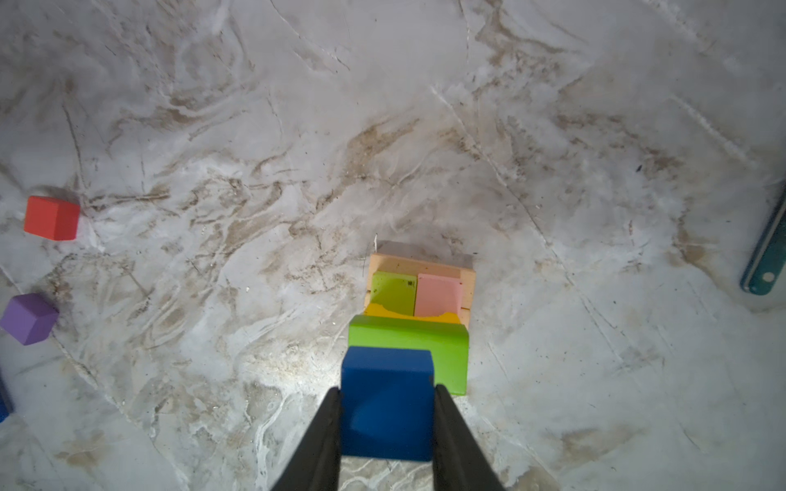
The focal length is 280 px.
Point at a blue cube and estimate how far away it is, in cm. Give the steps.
Pixel: (386, 377)
Edges: (341, 401), (433, 405)
Span in the image = sqrt((433 - 341)^2 + (405 - 401)^2) = 92 px
True span: about 2.8 cm
Distance = focal length * true span / span in the image = 280 * 2.8 / 92 = 8.5 cm
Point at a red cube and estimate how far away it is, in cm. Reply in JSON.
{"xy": [61, 212], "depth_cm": 22.9}
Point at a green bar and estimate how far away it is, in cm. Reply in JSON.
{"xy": [440, 338], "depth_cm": 13.4}
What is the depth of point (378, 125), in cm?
20.7
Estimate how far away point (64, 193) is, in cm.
24.2
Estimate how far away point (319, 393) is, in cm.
22.1
